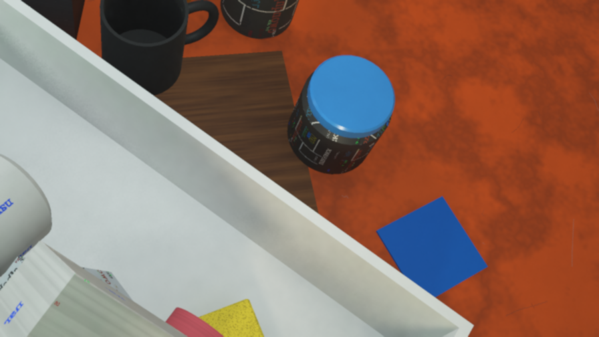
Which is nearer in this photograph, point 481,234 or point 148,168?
point 148,168

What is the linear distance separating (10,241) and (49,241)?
0.11 metres

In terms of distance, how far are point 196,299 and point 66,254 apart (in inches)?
4.71

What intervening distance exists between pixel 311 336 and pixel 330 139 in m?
0.18

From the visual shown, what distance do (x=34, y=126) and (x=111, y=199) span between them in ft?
0.33

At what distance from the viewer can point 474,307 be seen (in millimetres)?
741

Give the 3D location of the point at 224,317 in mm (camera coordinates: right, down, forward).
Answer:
(-63, 126, 652)

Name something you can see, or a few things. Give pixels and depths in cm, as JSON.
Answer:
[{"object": "jar", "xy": [340, 114], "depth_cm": 68.3}, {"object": "tile", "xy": [432, 248], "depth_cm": 75.3}, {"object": "mug", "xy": [150, 28], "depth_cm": 77.7}]

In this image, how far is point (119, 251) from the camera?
0.69m

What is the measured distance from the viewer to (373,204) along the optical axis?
2.497 ft

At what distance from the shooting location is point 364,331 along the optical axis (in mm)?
705

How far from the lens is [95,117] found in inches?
27.93

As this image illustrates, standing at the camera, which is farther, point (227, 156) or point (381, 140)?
point (381, 140)

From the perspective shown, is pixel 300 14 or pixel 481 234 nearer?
pixel 481 234

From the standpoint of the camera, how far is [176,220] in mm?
709

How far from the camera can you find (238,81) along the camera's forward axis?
78.4cm

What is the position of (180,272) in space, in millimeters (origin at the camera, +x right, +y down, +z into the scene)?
(-106, 93, 691)

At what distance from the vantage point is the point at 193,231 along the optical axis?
709mm
